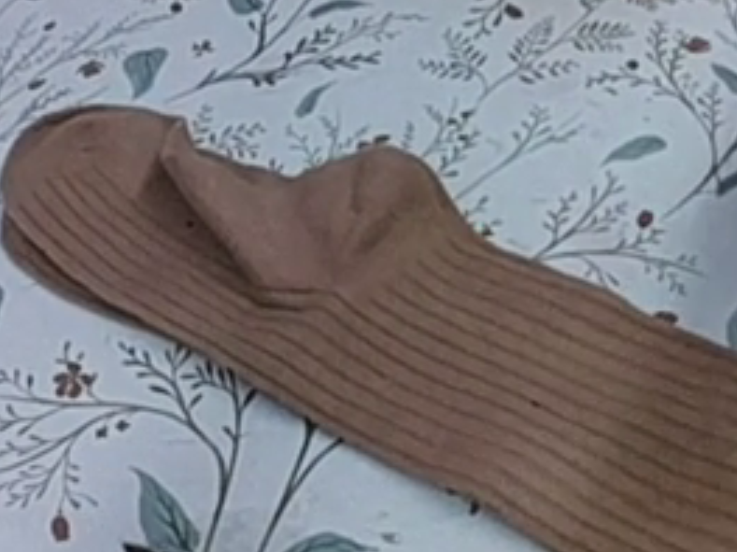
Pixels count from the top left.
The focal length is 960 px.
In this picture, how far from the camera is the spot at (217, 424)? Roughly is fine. 11 in
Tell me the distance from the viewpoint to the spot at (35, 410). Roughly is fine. 11 in
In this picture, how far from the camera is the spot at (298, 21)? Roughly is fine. 16 in
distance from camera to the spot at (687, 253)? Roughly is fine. 12 in
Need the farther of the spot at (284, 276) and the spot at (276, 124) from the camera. The spot at (276, 124)
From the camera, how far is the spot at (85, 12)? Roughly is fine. 17 in
